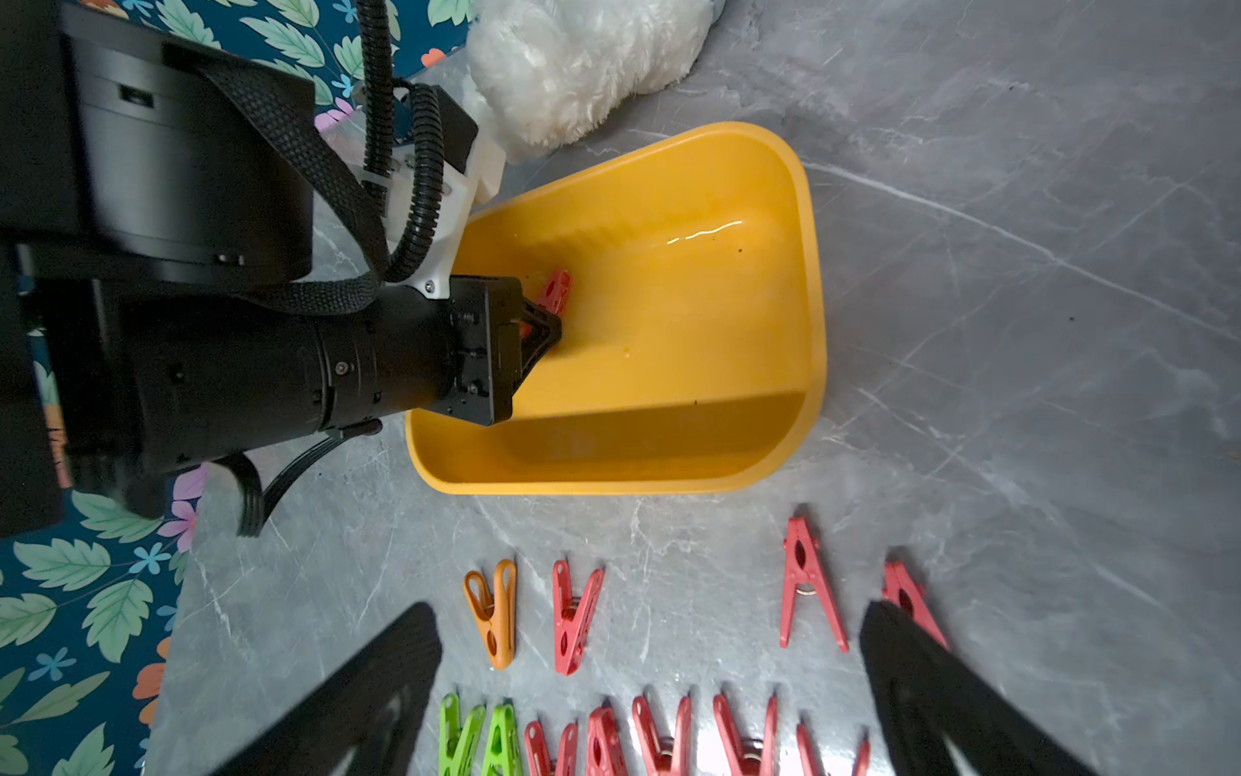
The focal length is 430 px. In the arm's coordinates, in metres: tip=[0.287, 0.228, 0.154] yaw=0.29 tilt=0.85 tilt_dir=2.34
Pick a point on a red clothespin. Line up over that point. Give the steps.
Red clothespin: pixel (555, 290)
Where the gripper would land: (771, 560)
Offset right in the picture ≈ -0.132 m
Offset up in the picture ≈ 0.160 m
Picture right, in the arm's axes = (cos(yaw), sin(yaw)) = (cos(0.29), sin(0.29)) = (0.958, 0.286)
Picture up, in the arm's axes = (-sin(yaw), cos(yaw)) = (-0.286, 0.958)
Move = offset right × picture right + offset up × picture up = -0.132 × (0.958, 0.286) + 0.160 × (-0.286, 0.958) = (-0.172, 0.116) m
Target = tip + move = (0.287, 0.228) + (-0.172, 0.116) = (0.115, 0.344) m
Distance to move = √((-0.172)² + 0.116²) = 0.207 m
Lined up before the move (within 0.02 m)? 0.207 ≥ 0.02, so no
